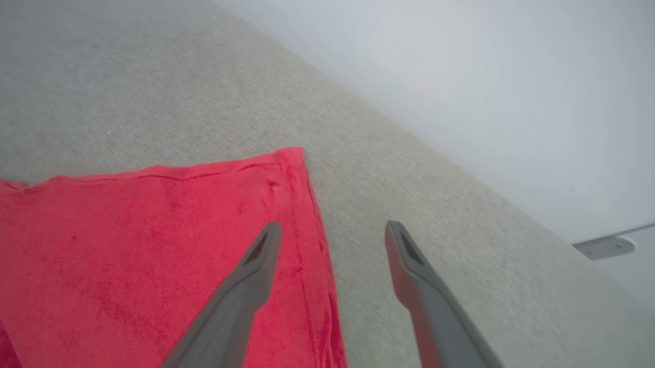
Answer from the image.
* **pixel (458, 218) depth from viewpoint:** 25.7 cm
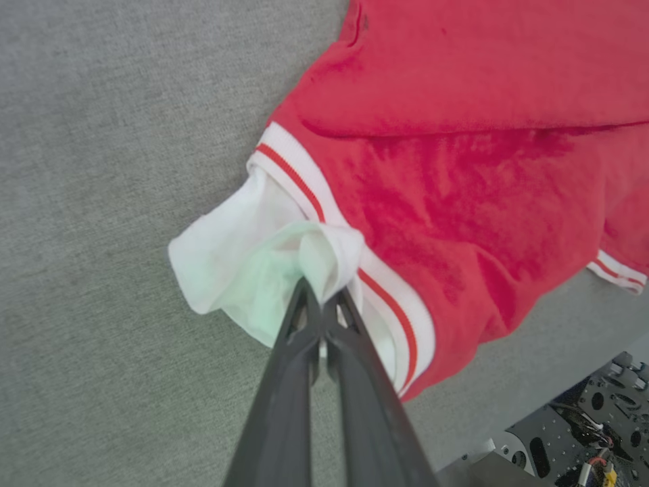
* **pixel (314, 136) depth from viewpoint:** 15.0 cm
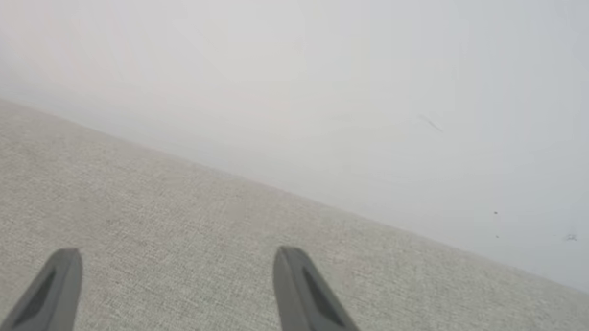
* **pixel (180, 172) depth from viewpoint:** 33.7 cm
